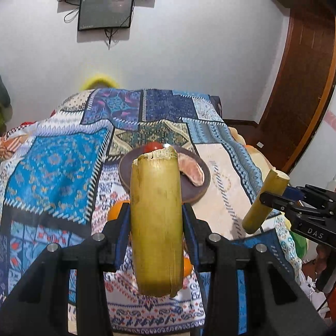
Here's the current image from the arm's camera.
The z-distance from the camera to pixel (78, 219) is 23.2 cm.
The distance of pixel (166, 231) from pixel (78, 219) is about 21.3 cm.
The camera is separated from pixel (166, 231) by 9.2 cm.
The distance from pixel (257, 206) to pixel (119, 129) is 40.2 cm.
